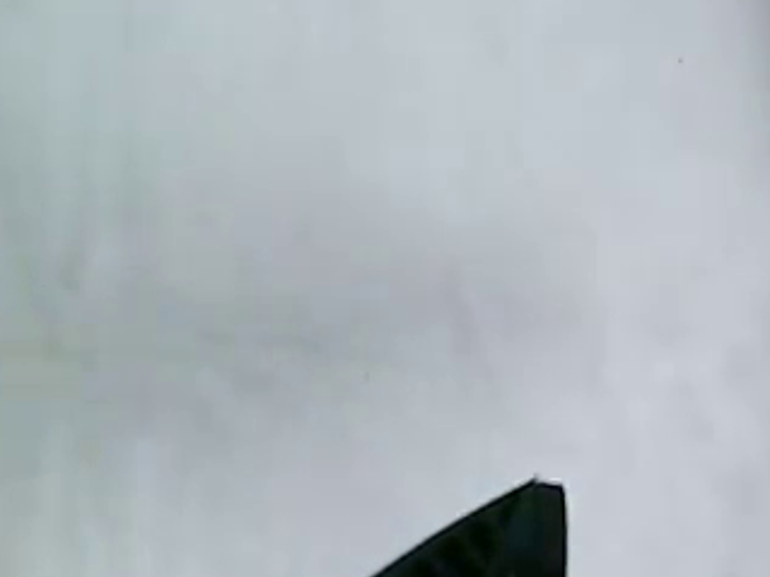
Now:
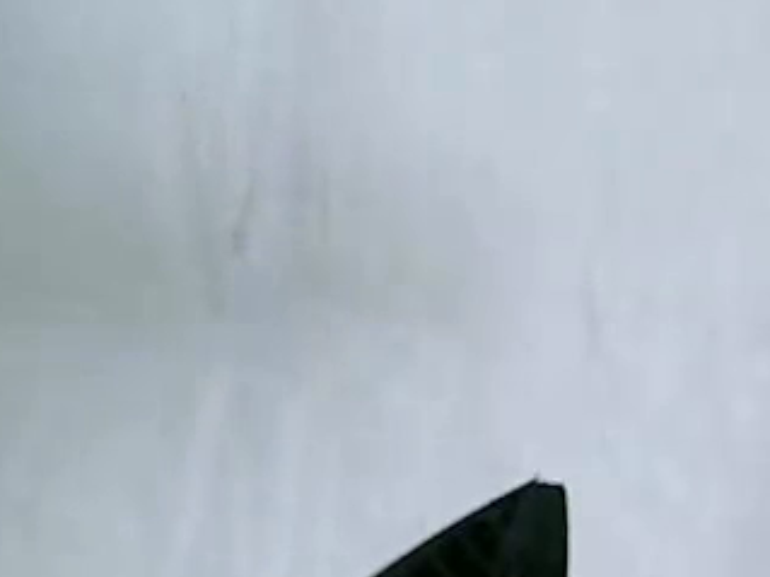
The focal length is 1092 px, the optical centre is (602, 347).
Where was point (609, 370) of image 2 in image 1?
[498, 379]
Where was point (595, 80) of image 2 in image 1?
[454, 66]
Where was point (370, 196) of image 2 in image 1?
[221, 213]
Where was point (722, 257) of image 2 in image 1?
[610, 245]
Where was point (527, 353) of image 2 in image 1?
[408, 368]
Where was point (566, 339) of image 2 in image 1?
[448, 349]
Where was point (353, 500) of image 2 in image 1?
[232, 545]
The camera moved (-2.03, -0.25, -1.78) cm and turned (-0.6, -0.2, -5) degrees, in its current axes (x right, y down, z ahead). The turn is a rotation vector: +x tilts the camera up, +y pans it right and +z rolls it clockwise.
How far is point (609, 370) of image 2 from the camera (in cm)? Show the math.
In image 1: (498, 379)
Lens distortion: small
With the camera's turn undone = (498, 379) rotated by (0.6, 0.2, 5) degrees = (500, 359)
Shift in x = 500 - 609 = -109 px
Pixels from centre = 500 - 602 = -102 px
Depth = (focal length * move right - pixels from centre * move ahead) / shift = (1092 * (-2.03) - (-102) * (-1.78)) / (-109) = (-2216.76 - 181.56) / (-109) = -2398.32 / (-109) = 22.0 cm
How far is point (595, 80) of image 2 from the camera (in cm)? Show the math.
In image 1: (454, 66)
Lens distortion: small
With the camera's turn undone = (454, 66) rotated by (0.6, 0.2, 5) degrees = (483, 42)
Shift in x = 483 - 595 = -112 px
Pixels from centre = 483 - 602 = -119 px
Depth = (focal length * move right - pixels from centre * move ahead) / shift = (1092 * (-2.03) - (-119) * (-1.78)) / (-112) = (-2216.76 - 211.82) / (-112) = -2428.58 / (-112) = 21.7 cm
